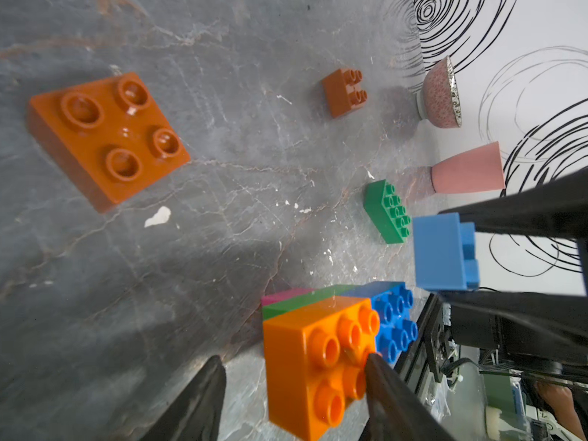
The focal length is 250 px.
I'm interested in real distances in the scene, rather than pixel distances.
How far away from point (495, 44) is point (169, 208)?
71.6 cm

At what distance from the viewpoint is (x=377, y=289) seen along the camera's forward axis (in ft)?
0.441

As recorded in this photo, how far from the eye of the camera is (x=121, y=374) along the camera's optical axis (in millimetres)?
86

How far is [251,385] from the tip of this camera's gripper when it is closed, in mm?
45

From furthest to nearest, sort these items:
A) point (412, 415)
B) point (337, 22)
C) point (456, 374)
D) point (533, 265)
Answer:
point (533, 265), point (456, 374), point (337, 22), point (412, 415)

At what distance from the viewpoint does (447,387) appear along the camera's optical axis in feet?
1.250

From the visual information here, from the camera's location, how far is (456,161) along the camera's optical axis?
0.453 meters

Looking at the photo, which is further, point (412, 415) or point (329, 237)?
point (329, 237)

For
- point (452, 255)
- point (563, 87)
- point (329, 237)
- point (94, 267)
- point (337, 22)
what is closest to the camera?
point (94, 267)

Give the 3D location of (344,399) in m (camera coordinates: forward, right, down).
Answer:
(0.083, 0.017, 0.057)

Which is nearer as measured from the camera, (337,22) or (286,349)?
(286,349)

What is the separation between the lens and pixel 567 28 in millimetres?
458

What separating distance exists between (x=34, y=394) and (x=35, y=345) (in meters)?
0.013

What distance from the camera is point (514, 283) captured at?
0.580 metres

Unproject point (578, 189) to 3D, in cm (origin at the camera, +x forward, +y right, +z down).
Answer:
(9.8, 11.2, -1.1)

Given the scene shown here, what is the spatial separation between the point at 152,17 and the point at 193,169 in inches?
2.54

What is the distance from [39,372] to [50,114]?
6.9 centimetres

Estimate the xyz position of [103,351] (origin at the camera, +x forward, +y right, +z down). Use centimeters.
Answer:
(8.3, -6.5, 4.2)

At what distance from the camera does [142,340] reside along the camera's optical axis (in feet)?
0.300

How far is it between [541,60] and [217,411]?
0.737 meters

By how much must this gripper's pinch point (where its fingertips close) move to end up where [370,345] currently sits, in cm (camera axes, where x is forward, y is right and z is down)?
(0.5, 3.1, -0.4)

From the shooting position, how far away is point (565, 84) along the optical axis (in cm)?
47.1

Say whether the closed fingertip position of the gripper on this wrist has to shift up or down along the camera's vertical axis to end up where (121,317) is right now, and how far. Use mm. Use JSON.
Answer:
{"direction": "up", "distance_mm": 19}

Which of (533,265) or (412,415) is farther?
(533,265)

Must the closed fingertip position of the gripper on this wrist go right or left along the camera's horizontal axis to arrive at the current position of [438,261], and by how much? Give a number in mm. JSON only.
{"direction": "right", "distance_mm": 65}

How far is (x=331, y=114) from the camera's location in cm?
22.0

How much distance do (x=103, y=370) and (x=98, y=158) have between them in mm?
66
